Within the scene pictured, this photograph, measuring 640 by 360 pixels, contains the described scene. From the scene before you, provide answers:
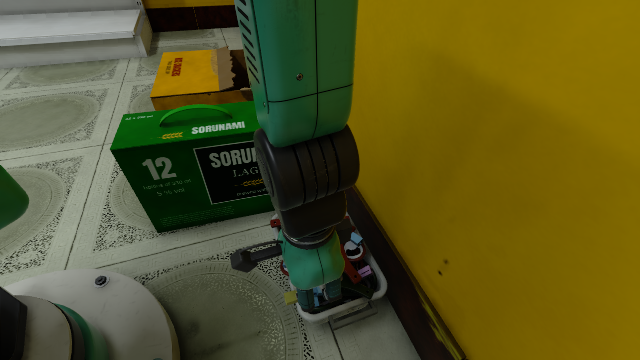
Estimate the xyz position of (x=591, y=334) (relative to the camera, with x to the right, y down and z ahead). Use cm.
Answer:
(22.7, 12.9, 24.1)

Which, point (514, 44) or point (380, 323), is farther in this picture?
point (380, 323)

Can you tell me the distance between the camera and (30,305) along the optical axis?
43.0cm

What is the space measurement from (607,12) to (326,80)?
0.192 m

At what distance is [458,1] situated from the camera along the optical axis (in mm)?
295

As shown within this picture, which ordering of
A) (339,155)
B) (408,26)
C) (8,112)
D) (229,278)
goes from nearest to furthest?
(339,155)
(408,26)
(229,278)
(8,112)

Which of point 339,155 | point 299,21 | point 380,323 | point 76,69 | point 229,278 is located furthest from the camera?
point 76,69

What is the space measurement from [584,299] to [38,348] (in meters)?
0.632

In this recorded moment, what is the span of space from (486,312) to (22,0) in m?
2.376

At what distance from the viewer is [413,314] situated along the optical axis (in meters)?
0.507

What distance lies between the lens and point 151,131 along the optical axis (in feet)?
1.884

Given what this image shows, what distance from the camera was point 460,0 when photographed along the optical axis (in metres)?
0.293

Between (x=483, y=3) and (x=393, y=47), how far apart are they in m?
0.154

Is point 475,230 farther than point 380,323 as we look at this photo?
No

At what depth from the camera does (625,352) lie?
220 millimetres

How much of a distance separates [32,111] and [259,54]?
1.421m

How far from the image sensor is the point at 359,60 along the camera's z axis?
0.517 meters

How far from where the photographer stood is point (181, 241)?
68.5 centimetres

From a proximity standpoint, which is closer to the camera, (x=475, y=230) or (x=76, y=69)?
(x=475, y=230)

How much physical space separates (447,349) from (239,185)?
0.510m

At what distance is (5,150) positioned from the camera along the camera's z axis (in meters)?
0.914

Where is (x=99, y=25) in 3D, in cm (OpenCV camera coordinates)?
(-110.2, -77.2, 144.0)

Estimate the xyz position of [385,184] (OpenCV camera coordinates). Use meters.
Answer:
(0.119, 0.008, 0.523)
